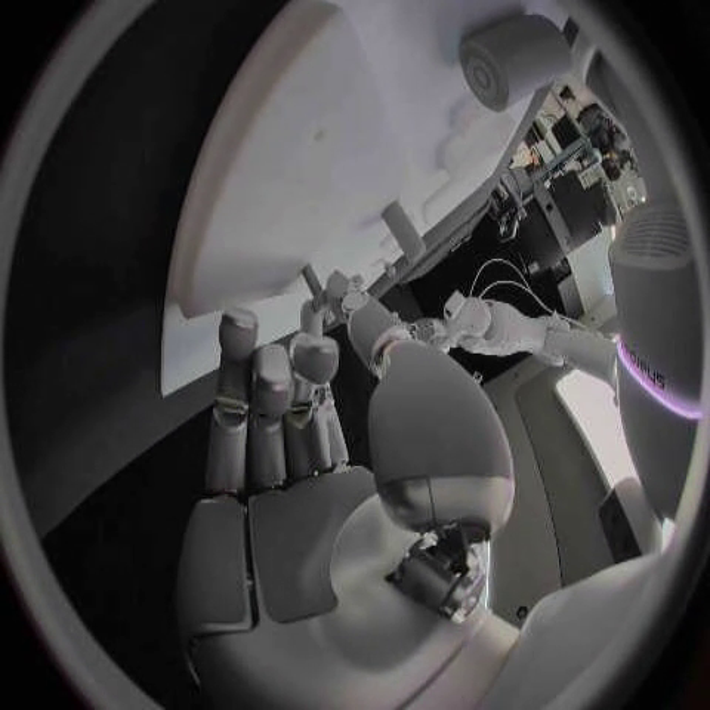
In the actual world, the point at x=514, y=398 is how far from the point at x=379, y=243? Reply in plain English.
From the point at x=514, y=398 to the point at x=379, y=243 it is 114 in.
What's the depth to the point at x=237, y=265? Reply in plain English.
The estimated depth of the point at x=237, y=265 from the camera is 3 in.
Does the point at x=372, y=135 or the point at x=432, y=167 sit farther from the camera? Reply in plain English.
Between the point at x=432, y=167 and the point at x=372, y=135, the one that lies farther from the camera is the point at x=432, y=167.
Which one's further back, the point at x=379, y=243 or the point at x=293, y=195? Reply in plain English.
Seen from the camera, of the point at x=379, y=243 and the point at x=293, y=195 the further one is the point at x=379, y=243.
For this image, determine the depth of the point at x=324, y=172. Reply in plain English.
The distance from the camera to the point at x=324, y=172 is 3 in.
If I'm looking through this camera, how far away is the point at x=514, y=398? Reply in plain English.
Seen from the camera, the point at x=514, y=398 lies at a depth of 82 in.
